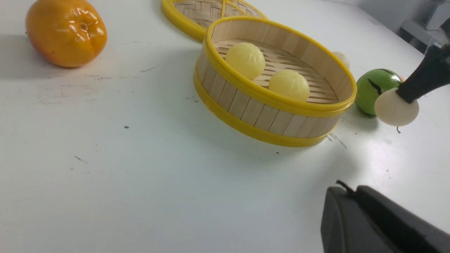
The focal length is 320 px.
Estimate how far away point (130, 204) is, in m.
0.269
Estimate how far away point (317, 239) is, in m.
0.306
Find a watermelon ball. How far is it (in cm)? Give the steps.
Pixel: (380, 80)
Endpoints: (359, 107), (389, 70)
Size in pixels = sqrt((389 - 359)^2 + (107 - 70)^2) = 48 px
True size ≈ 7.1 cm
Distance = focal length * true size / size in pixels = 320 * 7.1 / 48 = 47.3 cm
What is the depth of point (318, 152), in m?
0.412
